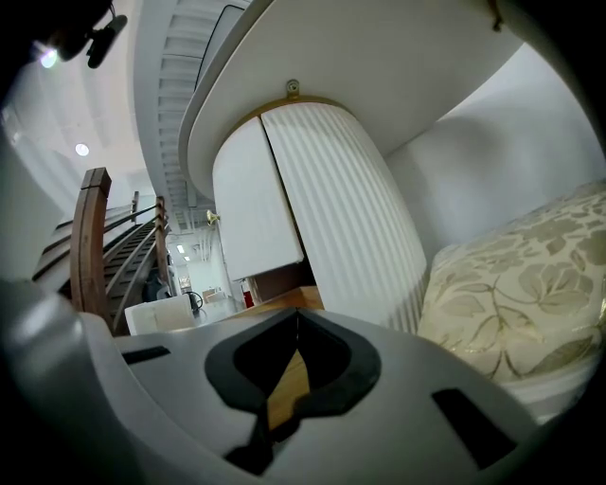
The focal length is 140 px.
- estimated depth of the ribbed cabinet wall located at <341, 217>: 0.147 m
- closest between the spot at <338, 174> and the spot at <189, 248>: the spot at <338, 174>
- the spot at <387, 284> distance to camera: 0.138 m
